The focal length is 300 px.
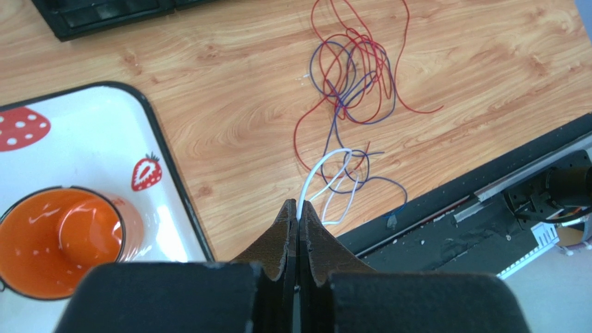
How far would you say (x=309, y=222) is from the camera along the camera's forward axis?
0.109 meters

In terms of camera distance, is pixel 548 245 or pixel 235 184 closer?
pixel 235 184

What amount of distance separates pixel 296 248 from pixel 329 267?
1.9 centimetres

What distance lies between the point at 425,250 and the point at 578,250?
28.8 centimetres

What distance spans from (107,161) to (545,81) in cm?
68.9

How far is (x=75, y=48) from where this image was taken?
32.8cm

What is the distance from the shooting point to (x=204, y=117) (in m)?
0.358

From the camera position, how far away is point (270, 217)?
0.366 m

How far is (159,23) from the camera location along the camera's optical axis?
35.6 centimetres

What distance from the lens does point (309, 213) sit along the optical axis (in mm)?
120

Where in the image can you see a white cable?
(308, 181)

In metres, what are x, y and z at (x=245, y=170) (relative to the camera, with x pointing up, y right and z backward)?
(-0.002, -0.067, -0.364)

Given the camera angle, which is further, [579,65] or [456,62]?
[579,65]

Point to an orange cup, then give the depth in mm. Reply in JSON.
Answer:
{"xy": [63, 239], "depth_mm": 291}

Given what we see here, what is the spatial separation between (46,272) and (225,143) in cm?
20.5

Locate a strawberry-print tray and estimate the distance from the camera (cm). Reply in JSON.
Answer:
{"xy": [83, 138], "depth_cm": 31.7}

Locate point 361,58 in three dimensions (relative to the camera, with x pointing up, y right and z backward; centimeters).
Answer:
(15.7, 8.7, -42.7)

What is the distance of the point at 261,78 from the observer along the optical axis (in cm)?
38.3

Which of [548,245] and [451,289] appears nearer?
[451,289]

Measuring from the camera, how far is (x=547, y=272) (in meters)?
0.468
